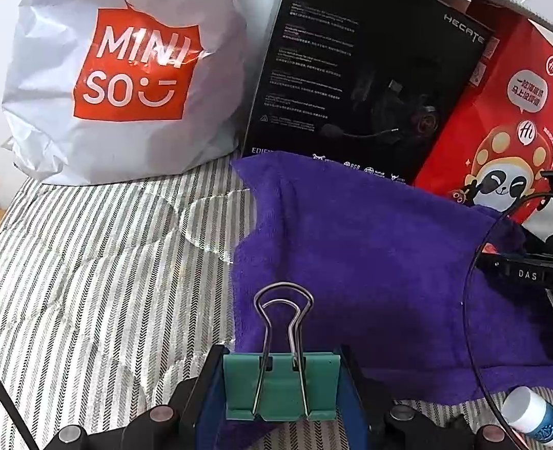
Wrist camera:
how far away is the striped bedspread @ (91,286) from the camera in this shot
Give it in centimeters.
Its depth is about 19.1 cm.
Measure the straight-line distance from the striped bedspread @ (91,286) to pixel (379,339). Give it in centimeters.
It's about 21.2 cm.
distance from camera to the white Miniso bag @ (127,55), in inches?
6.9 in, roughly.
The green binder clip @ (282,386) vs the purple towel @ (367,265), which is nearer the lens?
That's the green binder clip.
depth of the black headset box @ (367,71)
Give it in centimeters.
It's 27.0 cm away.
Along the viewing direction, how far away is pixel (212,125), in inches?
Depth: 10.9 in.
